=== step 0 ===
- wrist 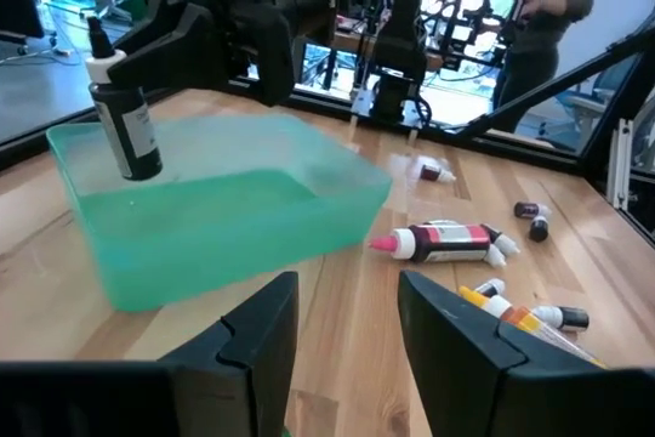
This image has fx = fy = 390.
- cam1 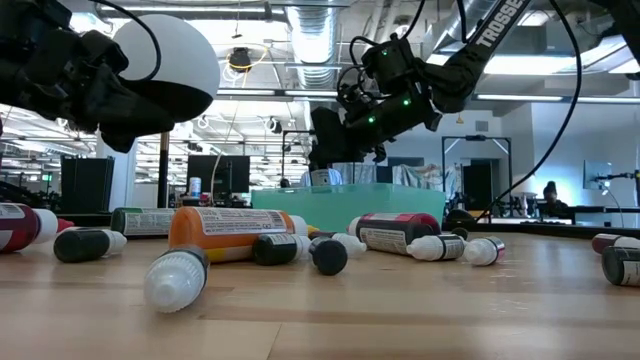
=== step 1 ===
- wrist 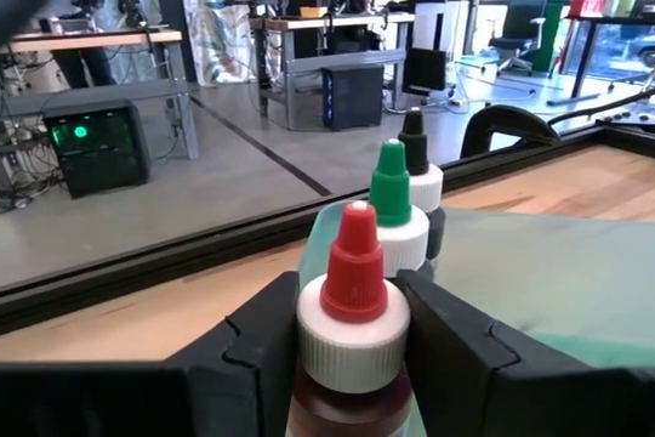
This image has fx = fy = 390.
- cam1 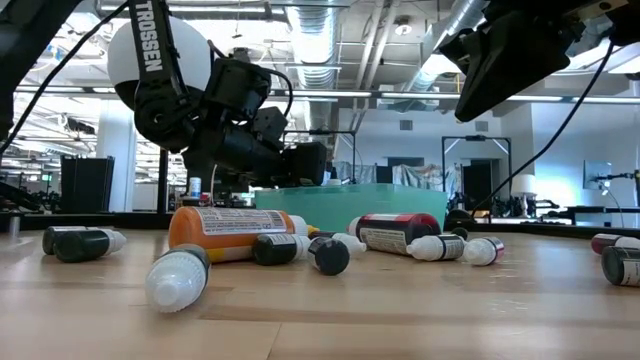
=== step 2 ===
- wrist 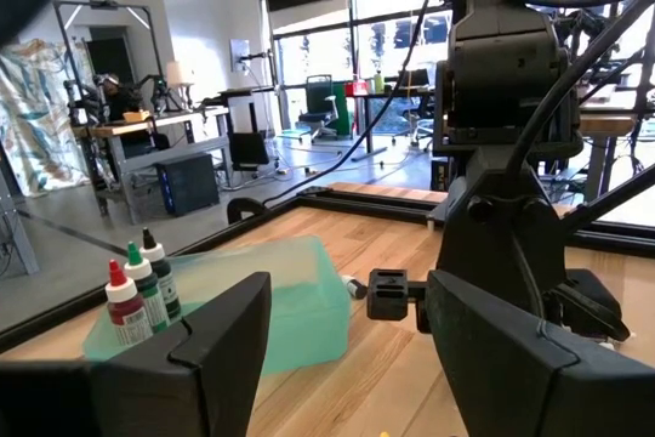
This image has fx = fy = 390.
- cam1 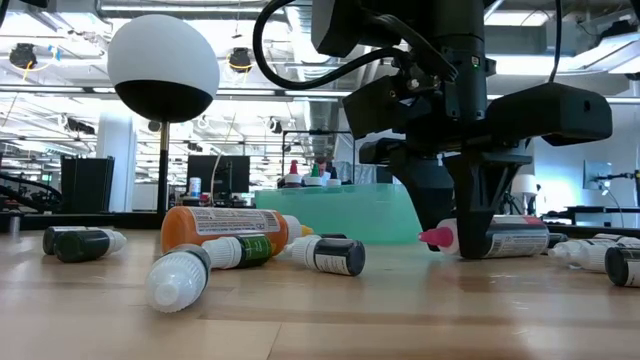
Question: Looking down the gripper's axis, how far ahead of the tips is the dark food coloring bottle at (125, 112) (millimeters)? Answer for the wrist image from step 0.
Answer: 193 mm

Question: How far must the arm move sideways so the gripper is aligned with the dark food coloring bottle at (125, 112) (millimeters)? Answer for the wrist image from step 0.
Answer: left 147 mm

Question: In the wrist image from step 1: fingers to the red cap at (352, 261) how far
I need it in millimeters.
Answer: 33 mm

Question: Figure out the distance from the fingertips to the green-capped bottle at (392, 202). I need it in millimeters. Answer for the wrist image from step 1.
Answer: 31 mm

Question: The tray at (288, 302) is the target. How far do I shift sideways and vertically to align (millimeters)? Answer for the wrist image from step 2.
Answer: left 47 mm, down 219 mm

